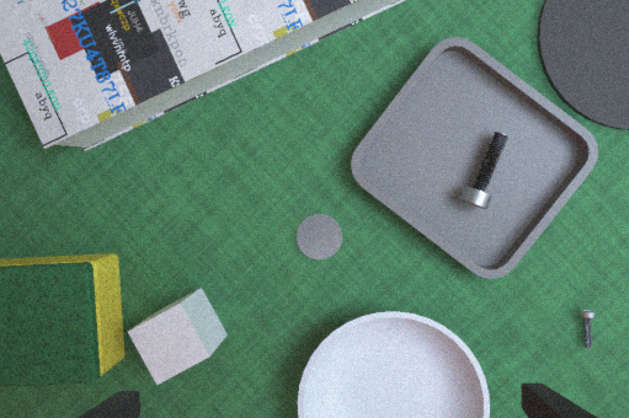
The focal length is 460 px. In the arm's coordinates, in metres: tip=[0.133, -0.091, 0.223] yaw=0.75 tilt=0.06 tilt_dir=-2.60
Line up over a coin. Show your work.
Coin: pixel (319, 236)
Where the gripper would land: (346, 277)
Gap right in the image: about -0.016 m
Gap up in the image: about 0.023 m
Image right, in the arm's axes = (cos(yaw), sin(yaw)) = (cos(0.75), sin(0.75)) = (0.732, 0.682)
Image up, in the arm's axes = (-sin(yaw), cos(yaw)) = (-0.682, 0.732)
Move = gap right * image right + gap up * image up = -0.016 * (0.732, 0.682) + 0.023 * (-0.682, 0.732) = (-0.027, 0.006) m
Goal = tip + move = (0.133, -0.091) + (-0.027, 0.006) = (0.106, -0.085) m
Length of the move = sqrt((-0.027)^2 + 0.006^2) = 0.028 m
Lined up to begin with (within 0.02 m)? 0.028 >= 0.02, so no
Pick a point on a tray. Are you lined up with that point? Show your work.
Tray: pixel (453, 146)
Where the gripper would land: (346, 277)
Gap right in the image: about 0.059 m
Gap up in the image: about 0.072 m
Image right, in the arm's axes = (cos(yaw), sin(yaw)) = (cos(0.75), sin(0.75)) = (0.732, 0.682)
Image up, in the arm's axes = (-sin(yaw), cos(yaw)) = (-0.682, 0.732)
Move = gap right * image right + gap up * image up = 0.059 * (0.732, 0.682) + 0.072 * (-0.682, 0.732) = (-0.006, 0.093) m
Goal = tip + move = (0.133, -0.091) + (-0.006, 0.093) = (0.127, 0.002) m
Length of the move = sqrt((-0.006)^2 + 0.093^2) = 0.093 m
Lined up (within 0.02 m)? 0.093 >= 0.02, so no
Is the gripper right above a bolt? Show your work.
Bolt: pixel (485, 173)
Where the gripper would land: (346, 277)
Gap right in the image: about 0.074 m
Gap up in the image: about 0.057 m
Image right, in the arm's axes = (cos(yaw), sin(yaw)) = (cos(0.75), sin(0.75)) = (0.732, 0.682)
Image up, in the arm's axes = (-sin(yaw), cos(yaw)) = (-0.682, 0.732)
Move = gap right * image right + gap up * image up = 0.074 * (0.732, 0.682) + 0.057 * (-0.682, 0.732) = (0.015, 0.092) m
Goal = tip + move = (0.133, -0.091) + (0.015, 0.092) = (0.148, 0.001) m
Length of the move = sqrt(0.015^2 + 0.092^2) = 0.093 m
Lined up (within 0.02 m)? 0.093 >= 0.02, so no
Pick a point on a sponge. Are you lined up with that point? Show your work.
Sponge: pixel (59, 319)
Where the gripper would land: (346, 277)
Gap right in the image: about -0.144 m
Gap up in the image: about -0.014 m
Image right, in the arm's axes = (cos(yaw), sin(yaw)) = (cos(0.75), sin(0.75)) = (0.732, 0.682)
Image up, in the arm's axes = (-sin(yaw), cos(yaw)) = (-0.682, 0.732)
Move = gap right * image right + gap up * image up = -0.144 * (0.732, 0.682) + (-0.014) * (-0.682, 0.732) = (-0.096, -0.108) m
Goal = tip + move = (0.133, -0.091) + (-0.096, -0.108) = (0.037, -0.199) m
Length of the move = sqrt((-0.096)^2 + (-0.108)^2) = 0.144 m
Lined up (within 0.02 m)? 0.144 >= 0.02, so no
